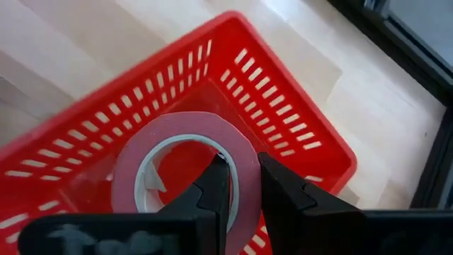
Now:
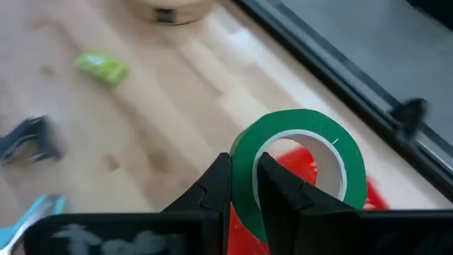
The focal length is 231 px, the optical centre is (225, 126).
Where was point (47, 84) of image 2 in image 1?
out of view
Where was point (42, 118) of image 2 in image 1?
out of view
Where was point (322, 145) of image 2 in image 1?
moved
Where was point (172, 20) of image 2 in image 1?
out of view
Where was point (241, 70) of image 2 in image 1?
out of view
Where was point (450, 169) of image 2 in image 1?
[425, 42]
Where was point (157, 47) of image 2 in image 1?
out of view
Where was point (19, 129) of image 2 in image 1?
out of view
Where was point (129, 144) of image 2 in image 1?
out of view
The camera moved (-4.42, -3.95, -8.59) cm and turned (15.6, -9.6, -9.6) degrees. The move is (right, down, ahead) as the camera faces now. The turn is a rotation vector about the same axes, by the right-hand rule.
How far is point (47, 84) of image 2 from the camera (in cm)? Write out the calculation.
In image 1: out of view, so can't triangulate
Depth ≈ 26.4 cm
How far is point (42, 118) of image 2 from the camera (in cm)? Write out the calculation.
In image 1: out of view, so can't triangulate
Depth ≈ 23.8 cm
